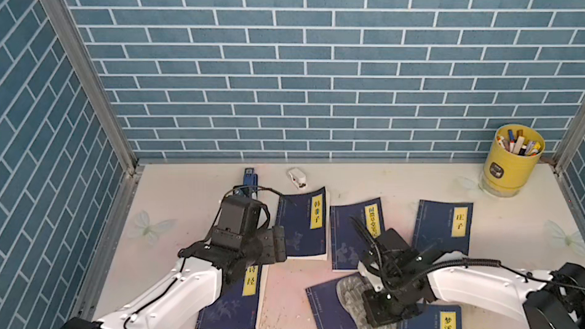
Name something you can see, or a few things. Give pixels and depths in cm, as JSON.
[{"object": "yellow pen holder cup", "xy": [510, 166], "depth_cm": 108.7}]
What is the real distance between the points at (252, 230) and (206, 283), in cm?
15.1
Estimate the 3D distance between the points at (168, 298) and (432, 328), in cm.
57.3
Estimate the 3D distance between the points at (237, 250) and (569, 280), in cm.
45.4
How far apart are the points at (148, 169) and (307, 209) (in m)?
0.464
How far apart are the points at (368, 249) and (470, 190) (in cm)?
50.2
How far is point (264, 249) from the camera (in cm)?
82.5
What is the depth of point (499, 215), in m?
1.131
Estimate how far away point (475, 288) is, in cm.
60.5
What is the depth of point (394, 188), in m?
1.189
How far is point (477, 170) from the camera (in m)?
1.240
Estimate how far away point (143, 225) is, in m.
1.102
